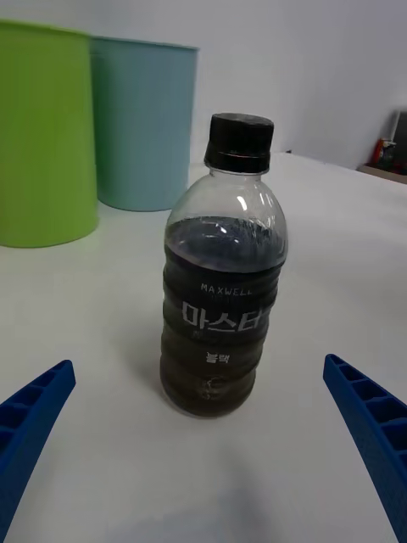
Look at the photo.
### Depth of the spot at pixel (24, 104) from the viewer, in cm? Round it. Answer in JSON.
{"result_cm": 32}

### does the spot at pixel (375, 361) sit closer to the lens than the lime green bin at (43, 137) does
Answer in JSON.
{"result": true}

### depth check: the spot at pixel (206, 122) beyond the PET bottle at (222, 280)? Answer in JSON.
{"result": true}

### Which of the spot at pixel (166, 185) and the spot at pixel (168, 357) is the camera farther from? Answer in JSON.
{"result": "spot at pixel (166, 185)"}

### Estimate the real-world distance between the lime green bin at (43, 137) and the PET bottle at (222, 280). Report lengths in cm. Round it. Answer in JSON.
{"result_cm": 29}

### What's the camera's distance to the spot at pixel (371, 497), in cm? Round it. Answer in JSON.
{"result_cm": 19}

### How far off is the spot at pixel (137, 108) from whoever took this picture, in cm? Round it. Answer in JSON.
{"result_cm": 43}

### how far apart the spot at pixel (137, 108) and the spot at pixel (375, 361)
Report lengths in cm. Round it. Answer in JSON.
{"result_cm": 40}

